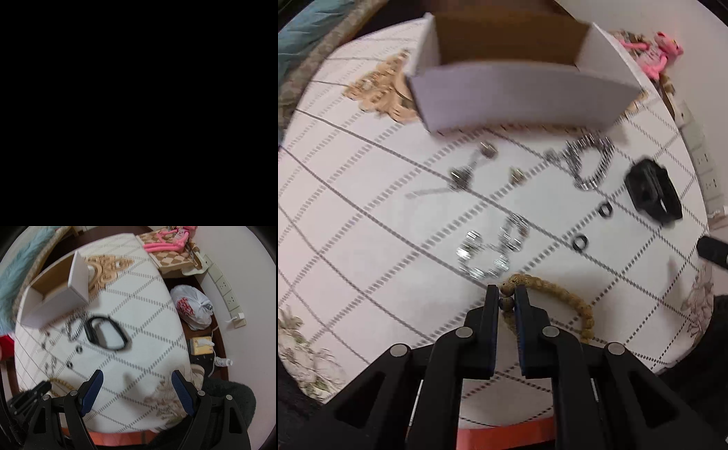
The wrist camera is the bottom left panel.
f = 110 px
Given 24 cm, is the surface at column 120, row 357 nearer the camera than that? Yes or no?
yes
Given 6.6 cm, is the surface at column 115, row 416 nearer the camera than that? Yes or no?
no
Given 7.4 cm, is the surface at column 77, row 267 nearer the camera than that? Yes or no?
no
